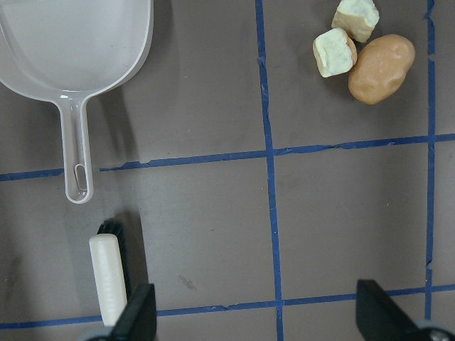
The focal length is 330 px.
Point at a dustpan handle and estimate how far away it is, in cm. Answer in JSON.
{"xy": [73, 114], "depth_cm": 41.4}
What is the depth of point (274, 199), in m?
0.494
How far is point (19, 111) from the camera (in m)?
0.473
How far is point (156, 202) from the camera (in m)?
0.494
